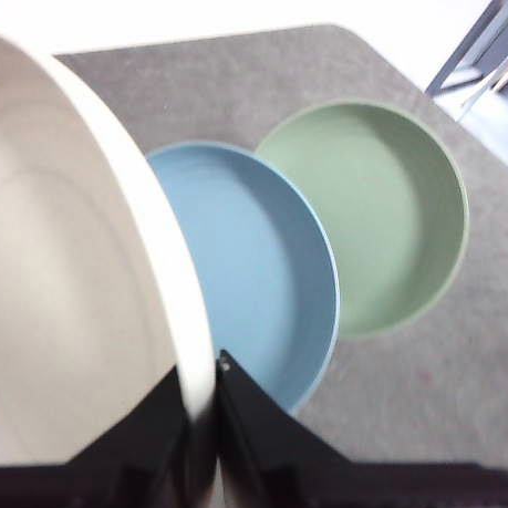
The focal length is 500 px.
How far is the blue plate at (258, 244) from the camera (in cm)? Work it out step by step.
True size ≈ 16.5 cm
Edge pixels: (218, 143), (307, 397)
Apparent size = √((307 - 218)² + (397 - 143)²) = 269 px
Distance = focal length · true size / apparent size = 500 · 16.5 / 269 = 30.7 cm
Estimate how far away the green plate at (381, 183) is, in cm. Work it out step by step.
True size ≈ 17.8 cm
Edge pixels: (331, 104), (425, 309)
Apparent size = √((425 - 331)² + (309 - 104)²) = 226 px
Distance = focal length · true size / apparent size = 500 · 17.8 / 226 = 39.4 cm
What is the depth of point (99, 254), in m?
0.16
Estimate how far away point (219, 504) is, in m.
0.35
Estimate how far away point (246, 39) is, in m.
0.75
